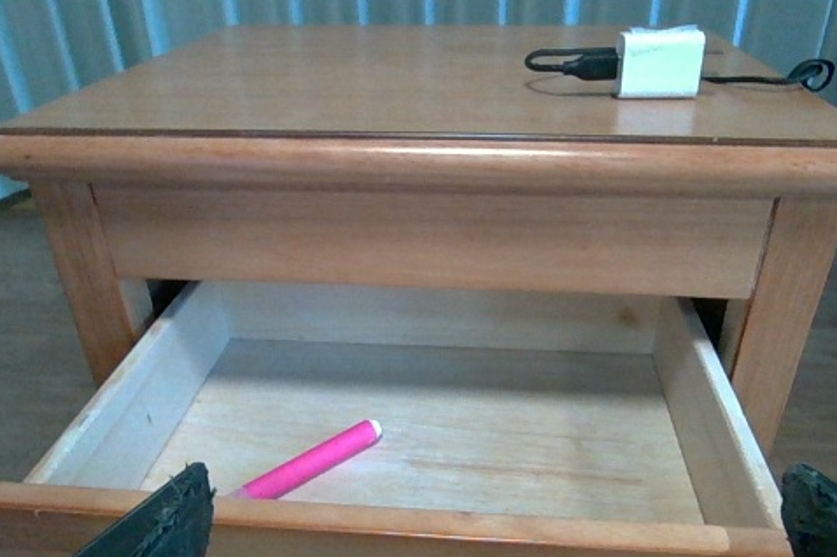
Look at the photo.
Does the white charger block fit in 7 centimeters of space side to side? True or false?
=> True
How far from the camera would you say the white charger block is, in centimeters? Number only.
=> 40.8
